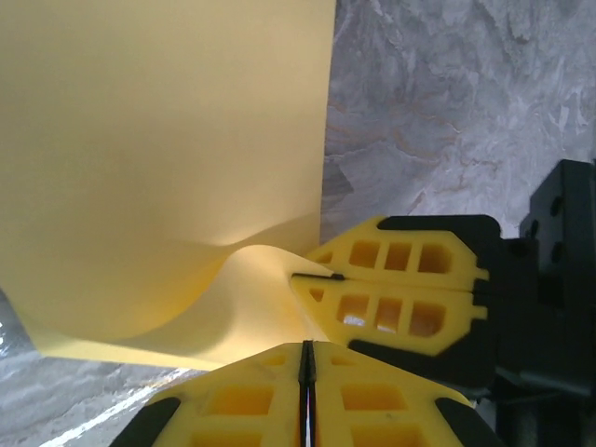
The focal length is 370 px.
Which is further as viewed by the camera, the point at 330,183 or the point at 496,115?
the point at 496,115

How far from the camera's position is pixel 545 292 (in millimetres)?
104

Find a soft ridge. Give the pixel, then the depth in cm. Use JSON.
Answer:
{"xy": [251, 270], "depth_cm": 12.6}

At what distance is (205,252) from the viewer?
112 mm

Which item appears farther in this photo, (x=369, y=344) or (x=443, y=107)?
(x=443, y=107)

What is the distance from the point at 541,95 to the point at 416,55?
6.90 inches

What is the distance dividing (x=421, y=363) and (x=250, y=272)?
6.1 centimetres

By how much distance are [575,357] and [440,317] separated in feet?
0.105

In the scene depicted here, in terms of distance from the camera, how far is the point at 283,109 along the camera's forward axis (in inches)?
4.47

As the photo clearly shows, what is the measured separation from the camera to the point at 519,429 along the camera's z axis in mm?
109

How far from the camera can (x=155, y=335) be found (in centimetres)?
10.9

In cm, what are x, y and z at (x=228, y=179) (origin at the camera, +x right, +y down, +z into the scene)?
(-2.2, -1.3, 10.9)

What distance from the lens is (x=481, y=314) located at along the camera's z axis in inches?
3.91

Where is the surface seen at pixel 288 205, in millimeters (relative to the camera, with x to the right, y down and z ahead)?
(-5, -7, 129)

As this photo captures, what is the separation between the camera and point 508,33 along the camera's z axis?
199 mm

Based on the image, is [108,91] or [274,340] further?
[274,340]

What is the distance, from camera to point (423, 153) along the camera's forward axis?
0.588ft
